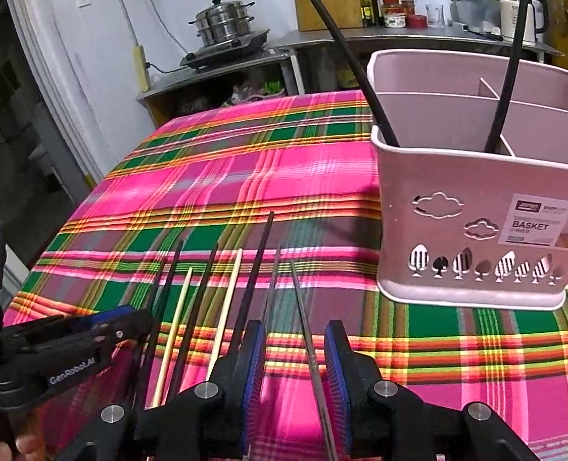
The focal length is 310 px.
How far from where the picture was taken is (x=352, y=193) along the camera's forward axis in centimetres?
28.7

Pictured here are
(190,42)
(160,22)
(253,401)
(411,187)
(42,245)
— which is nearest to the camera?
(253,401)

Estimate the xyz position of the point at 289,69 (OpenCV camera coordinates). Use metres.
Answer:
(0.017, -0.635, 1.108)

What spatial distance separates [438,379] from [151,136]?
656 millimetres

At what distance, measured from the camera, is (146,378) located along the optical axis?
0.192 m

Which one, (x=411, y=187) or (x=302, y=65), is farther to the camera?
(x=302, y=65)

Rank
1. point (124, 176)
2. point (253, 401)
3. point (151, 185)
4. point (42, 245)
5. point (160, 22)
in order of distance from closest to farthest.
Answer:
point (253, 401) < point (151, 185) < point (124, 176) < point (160, 22) < point (42, 245)

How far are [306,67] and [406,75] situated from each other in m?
1.206

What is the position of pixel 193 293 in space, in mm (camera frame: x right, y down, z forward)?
(-74, 51, 244)

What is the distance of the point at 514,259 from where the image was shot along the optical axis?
14.4 centimetres

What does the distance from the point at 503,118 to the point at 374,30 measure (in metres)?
1.271

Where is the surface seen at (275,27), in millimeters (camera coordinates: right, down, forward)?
(-52, -1069, 1381)

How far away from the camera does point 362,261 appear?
22.7 cm

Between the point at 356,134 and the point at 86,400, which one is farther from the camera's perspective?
the point at 356,134

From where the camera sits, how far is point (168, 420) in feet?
0.205

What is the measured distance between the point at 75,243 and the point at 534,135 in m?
0.494

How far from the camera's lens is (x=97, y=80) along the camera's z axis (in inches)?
40.75

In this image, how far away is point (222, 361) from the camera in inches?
3.69

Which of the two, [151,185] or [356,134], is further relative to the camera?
[151,185]

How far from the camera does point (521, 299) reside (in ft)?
0.521

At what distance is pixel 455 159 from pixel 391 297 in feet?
0.355

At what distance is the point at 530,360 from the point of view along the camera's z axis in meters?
0.133

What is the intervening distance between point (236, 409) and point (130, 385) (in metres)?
0.170
